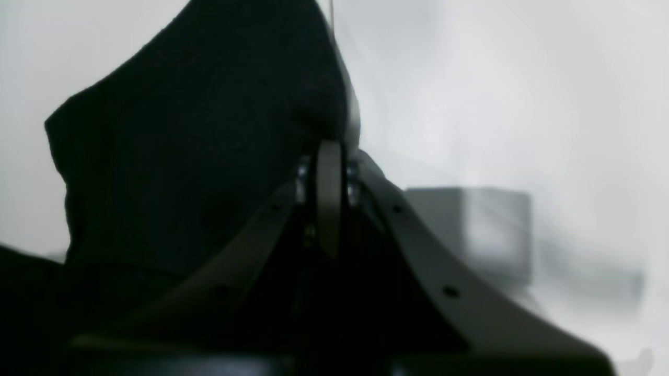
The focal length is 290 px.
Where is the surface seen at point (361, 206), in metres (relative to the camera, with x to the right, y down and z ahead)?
(0.009, 0.006, 0.094)

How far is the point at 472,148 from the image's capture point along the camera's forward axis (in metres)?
0.105

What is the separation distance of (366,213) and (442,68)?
0.209 feet

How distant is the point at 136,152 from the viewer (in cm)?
15.9

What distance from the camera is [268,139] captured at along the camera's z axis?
0.437ft

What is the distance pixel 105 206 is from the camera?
0.549 feet

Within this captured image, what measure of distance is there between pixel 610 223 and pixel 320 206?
94mm

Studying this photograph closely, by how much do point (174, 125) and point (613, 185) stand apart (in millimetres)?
185

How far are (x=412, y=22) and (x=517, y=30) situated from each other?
0.037 meters

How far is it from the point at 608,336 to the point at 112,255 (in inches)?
9.29

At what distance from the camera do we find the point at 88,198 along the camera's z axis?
169 mm

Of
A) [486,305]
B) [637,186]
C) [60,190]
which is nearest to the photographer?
[486,305]

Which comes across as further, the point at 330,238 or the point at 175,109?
the point at 175,109

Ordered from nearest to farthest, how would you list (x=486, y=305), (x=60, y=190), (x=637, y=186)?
1. (x=486, y=305)
2. (x=637, y=186)
3. (x=60, y=190)

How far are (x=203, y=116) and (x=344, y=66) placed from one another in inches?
2.97

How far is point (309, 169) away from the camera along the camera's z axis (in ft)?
0.332

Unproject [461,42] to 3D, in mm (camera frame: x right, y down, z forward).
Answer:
(47, -54, 105)

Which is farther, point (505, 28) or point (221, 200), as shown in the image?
point (221, 200)

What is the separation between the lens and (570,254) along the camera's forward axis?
0.096 m

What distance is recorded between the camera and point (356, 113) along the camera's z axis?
118 mm

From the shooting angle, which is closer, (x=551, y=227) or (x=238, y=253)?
(x=238, y=253)

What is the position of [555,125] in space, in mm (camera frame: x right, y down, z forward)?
(75, -21, 96)

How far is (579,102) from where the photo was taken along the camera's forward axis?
94 millimetres
